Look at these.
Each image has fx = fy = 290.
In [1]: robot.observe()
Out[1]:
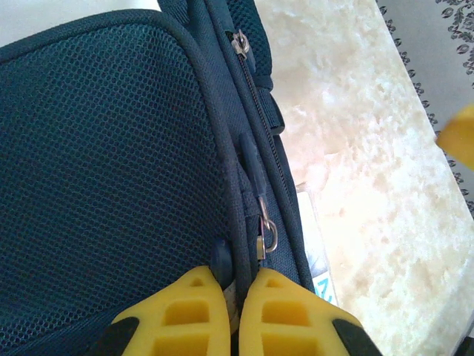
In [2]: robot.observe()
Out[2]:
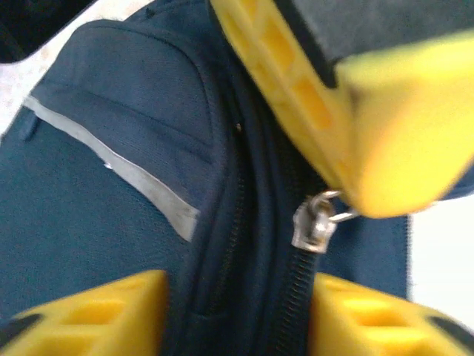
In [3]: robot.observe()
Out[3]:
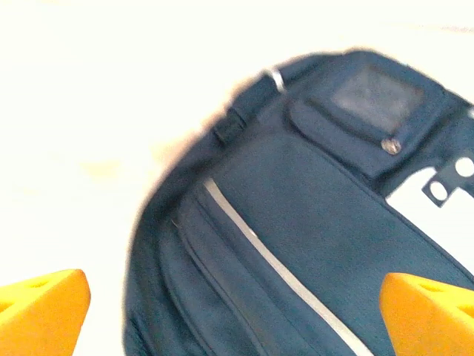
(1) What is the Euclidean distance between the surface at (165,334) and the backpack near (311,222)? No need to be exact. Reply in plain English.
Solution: Straight-line distance, the surface at (165,334) to the backpack near (311,222): 0.15 m.
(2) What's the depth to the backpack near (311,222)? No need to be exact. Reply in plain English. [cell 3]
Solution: The camera sees the backpack near (311,222) at a depth of 0.25 m.
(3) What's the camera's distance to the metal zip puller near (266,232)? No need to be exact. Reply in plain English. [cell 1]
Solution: The camera sees the metal zip puller near (266,232) at a depth of 0.10 m.
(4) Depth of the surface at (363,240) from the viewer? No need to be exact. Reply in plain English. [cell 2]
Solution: The depth of the surface at (363,240) is 0.10 m.
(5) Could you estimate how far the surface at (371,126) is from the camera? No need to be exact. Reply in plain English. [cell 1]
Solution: Judging by eye, the surface at (371,126) is 0.38 m from the camera.
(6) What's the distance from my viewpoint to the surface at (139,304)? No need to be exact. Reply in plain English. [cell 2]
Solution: The range from the camera to the surface at (139,304) is 0.07 m.
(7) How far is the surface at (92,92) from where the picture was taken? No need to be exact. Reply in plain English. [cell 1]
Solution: The surface at (92,92) is at a depth of 0.11 m.
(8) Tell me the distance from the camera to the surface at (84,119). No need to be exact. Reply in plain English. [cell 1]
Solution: The surface at (84,119) is at a depth of 0.11 m.
